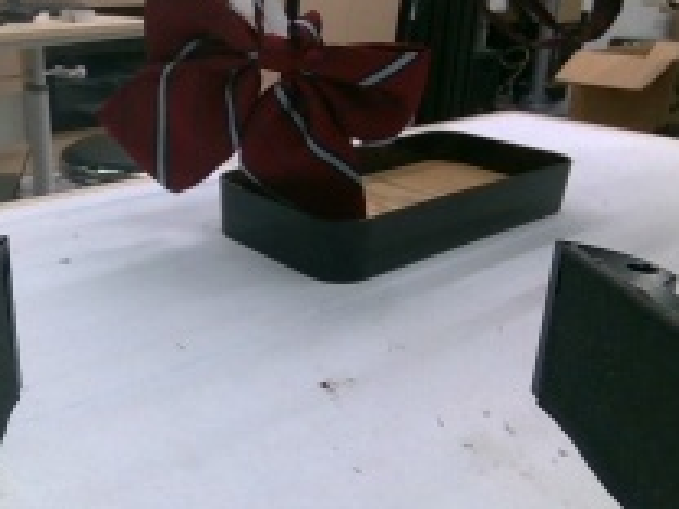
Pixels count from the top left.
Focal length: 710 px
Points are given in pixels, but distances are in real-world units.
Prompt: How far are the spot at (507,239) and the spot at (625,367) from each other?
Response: around 31.0 cm

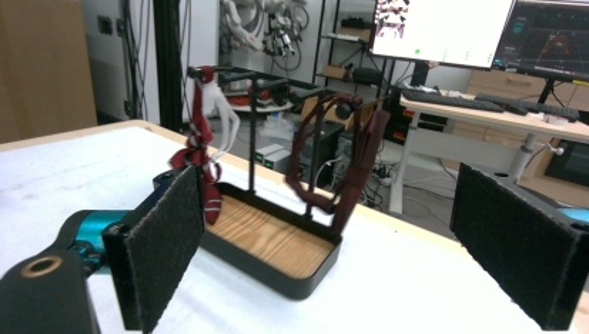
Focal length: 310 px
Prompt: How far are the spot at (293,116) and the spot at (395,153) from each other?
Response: around 114.1 cm

